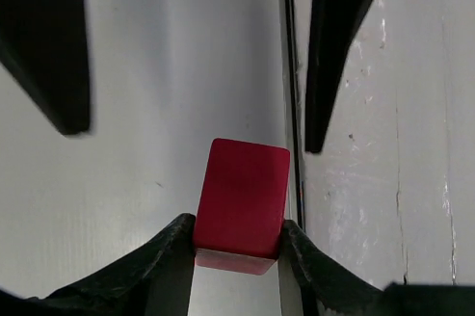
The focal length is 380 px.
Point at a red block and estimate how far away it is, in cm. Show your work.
Position in the image: (239, 219)
Edges: (201, 200), (283, 213)
Size in pixels = sqrt((283 - 201)^2 + (213 - 200)^2) = 83 px
Actual size: about 2.9 cm
Depth = focal length * actual size / size in pixels = 380 * 2.9 / 83 = 13.3 cm
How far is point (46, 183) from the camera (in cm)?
29.7
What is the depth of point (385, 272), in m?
0.345
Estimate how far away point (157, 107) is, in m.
0.312
